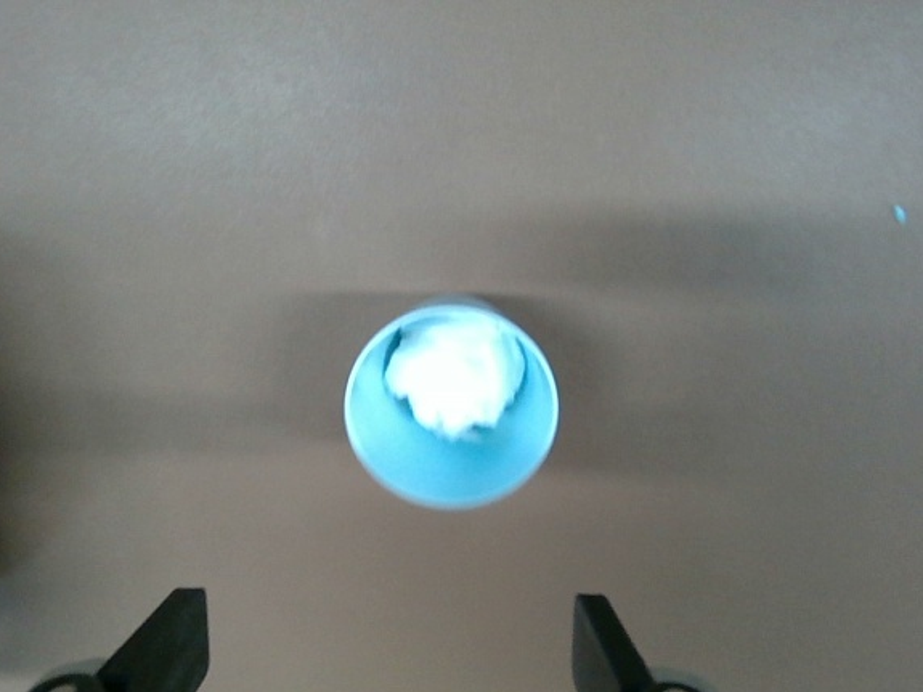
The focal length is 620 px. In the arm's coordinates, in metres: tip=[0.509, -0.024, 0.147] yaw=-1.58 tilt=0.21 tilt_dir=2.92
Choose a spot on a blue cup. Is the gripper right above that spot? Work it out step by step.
Blue cup: pixel (431, 469)
Where the gripper would land: (414, 483)
Error right in the picture ~ 0.007 m
Error up in the picture ~ 0.001 m
Picture right, in the arm's axes = (cos(yaw), sin(yaw)) = (cos(-1.58), sin(-1.58)) = (-0.009, -1.000)
Picture up, in the arm's axes = (-sin(yaw), cos(yaw)) = (1.000, -0.009)
Move = error right * picture right + error up * picture up = 0.007 * (-0.009, -1.000) + 0.001 * (1.000, -0.009) = (0.001, -0.007) m
Goal = tip + move = (0.509, -0.024) + (0.001, -0.007) = (0.510, -0.031) m
Distance to move = sqrt(0.001**2 + (-0.007)**2) = 0.007 m
Lined up (within 0.02 m)? 0.007 < 0.02, so yes
